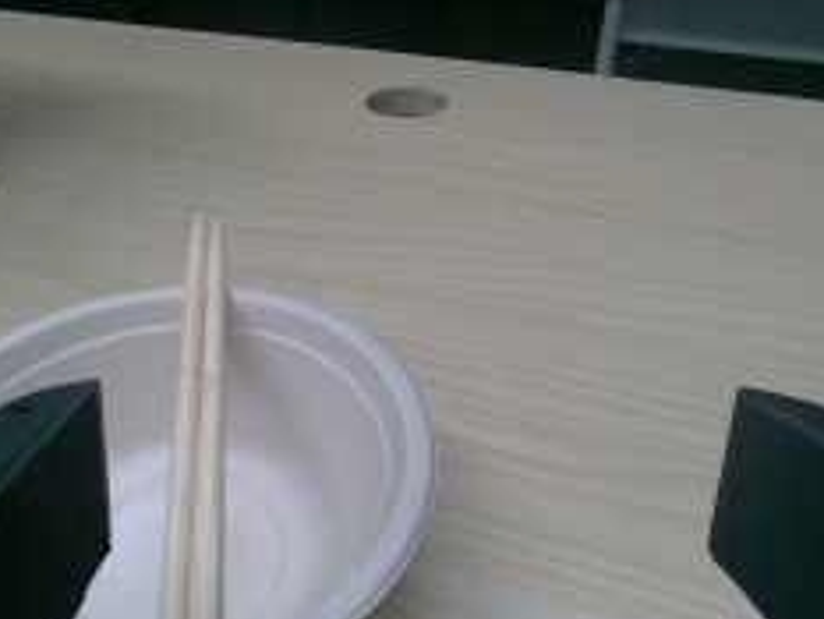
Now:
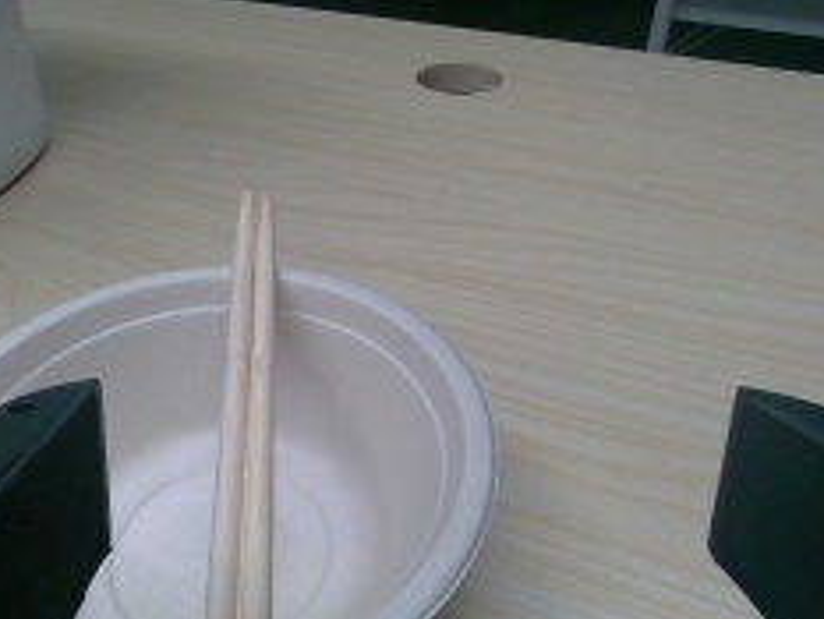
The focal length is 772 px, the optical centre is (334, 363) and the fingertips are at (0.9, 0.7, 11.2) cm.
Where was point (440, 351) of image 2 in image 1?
[383, 362]
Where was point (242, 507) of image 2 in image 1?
[193, 512]
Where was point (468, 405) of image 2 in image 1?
[409, 410]
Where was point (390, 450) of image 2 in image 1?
[339, 457]
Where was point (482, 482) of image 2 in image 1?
[422, 482]
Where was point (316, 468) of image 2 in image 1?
[270, 478]
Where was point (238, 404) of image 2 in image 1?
[190, 416]
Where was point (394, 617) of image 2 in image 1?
[338, 607]
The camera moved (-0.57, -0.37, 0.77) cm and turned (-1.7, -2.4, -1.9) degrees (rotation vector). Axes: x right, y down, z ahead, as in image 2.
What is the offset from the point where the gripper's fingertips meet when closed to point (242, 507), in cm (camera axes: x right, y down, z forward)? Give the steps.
Match in image 1: (193, 512)
Lens distortion: small
Without the rotation = (193, 512) rotated by (1.7, 2.4, 1.9) degrees = (222, 483)
Disparity in y = 483 − 507 = -24 px
Pixels from centre = 483 − 363 = 120 px
Depth = (focal length × move down − pixels from centre × move ahead) ÷ disparity = (772 × (-0.37) − 120 × 0.77) ÷ (-24) = (-285.64 − 92.4) ÷ (-24) = -378.04 ÷ (-24) = 15.8 cm
Right of the camera = (x − centre x) × depth ÷ focal length = (242 − 334) × 15.8 ÷ 772 = -1.9 cm
Down from the camera = (y − centre y) × depth ÷ focal length = (507 − 363) × 15.8 ÷ 772 = 2.9 cm
Offset = (right, down, depth) − fingertips = (-1.9, 2.9, 15.8) − (0.9, 0.7, 11.2) = (-2.8, 2.2, 4.6) cm
If I closed now, would that point be between the fingertips? no
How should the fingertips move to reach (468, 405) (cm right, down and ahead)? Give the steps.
Match in image 1: (409, 410)
Lens distortion: small
Without the rotation = (409, 410) rotated by (1.7, 2.4, 1.9) degrees = (440, 390)
Disparity in x = 440 − 468 = -28 px
Pixels from centre = 440 − 334 = 106 px
Depth = (focal length × move right − pixels from centre × move ahead) ÷ disparity = (772 × (-0.57) − 106 × 0.77) ÷ (-28) = (-440.04 − 81.62) ÷ (-28) = -521.66 ÷ (-28) = 18.6 cm
Right of the camera = (x − centre x) × depth ÷ focal length = (468 − 334) × 18.6 ÷ 772 = 3.2 cm
Down from the camera = (y − centre y) × depth ÷ focal length = (405 − 363) × 18.6 ÷ 772 = 1.0 cm
Offset = (right, down, depth) − fingertips = (3.2, 1.0, 18.6) − (0.9, 0.7, 11.2) = (2.3, 0.3, 7.4) cm
If I closed now, would that point be between the fingertips? no
